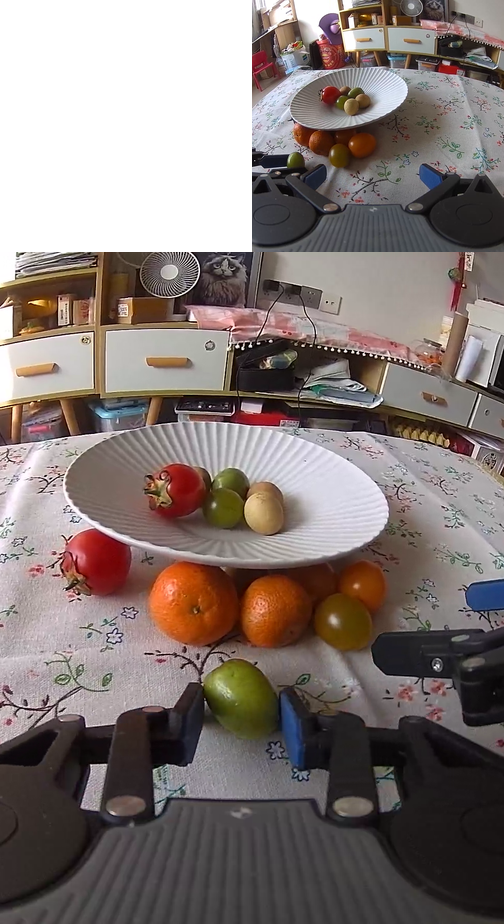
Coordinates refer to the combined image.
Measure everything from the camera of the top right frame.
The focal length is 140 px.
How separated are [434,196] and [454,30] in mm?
1158

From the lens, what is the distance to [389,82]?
0.273 m

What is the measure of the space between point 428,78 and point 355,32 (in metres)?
0.987

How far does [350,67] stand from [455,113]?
1.288m

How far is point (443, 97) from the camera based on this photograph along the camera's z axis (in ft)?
0.905

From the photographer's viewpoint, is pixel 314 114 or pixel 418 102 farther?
pixel 418 102

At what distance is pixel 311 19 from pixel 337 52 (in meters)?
0.657

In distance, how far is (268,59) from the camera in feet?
4.804

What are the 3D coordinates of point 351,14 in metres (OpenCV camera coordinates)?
(-0.225, -0.982, 0.974)

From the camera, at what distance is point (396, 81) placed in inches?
10.40

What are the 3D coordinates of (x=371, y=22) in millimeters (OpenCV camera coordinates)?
(-42, -911, 1033)

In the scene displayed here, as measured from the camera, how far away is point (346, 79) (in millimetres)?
309

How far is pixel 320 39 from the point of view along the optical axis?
1189 millimetres

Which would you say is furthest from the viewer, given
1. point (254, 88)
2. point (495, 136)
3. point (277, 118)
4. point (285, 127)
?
point (254, 88)

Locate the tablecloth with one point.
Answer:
(461, 126)

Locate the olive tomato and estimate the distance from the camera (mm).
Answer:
(339, 155), 168 mm

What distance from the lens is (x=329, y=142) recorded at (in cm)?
18.4

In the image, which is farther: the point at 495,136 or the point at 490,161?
the point at 495,136

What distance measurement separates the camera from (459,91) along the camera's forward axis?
0.286 metres
